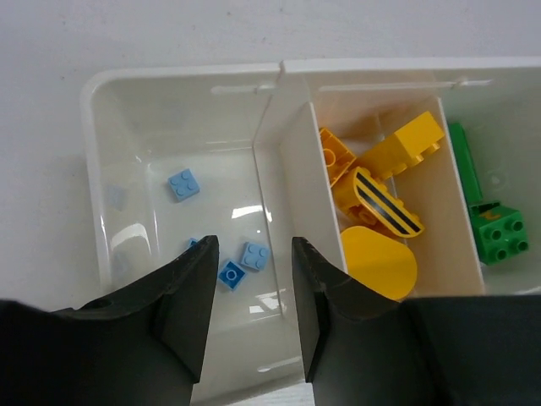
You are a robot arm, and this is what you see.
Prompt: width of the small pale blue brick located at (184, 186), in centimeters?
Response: 1.6 centimeters

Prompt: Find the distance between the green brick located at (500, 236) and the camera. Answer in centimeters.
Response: 22.7 centimeters

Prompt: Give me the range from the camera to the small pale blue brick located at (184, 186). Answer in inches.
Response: 8.6 inches

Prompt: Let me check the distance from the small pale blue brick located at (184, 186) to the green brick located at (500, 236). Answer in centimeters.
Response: 21.9 centimeters

